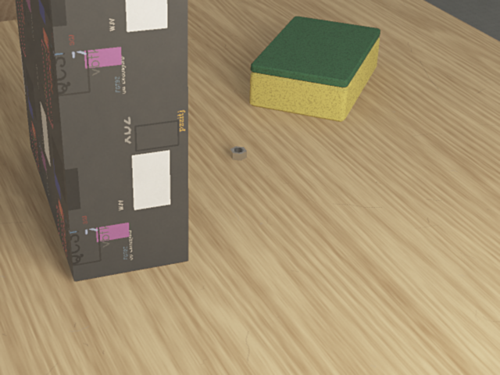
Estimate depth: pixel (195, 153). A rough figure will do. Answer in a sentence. It's 590 mm away.
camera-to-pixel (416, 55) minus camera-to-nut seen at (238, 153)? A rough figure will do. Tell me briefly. Around 165 mm deeper.
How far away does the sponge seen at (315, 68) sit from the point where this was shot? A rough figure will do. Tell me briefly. Estimated at 634 mm.
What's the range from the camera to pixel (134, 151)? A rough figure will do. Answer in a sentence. It's roughly 441 mm from the lens.
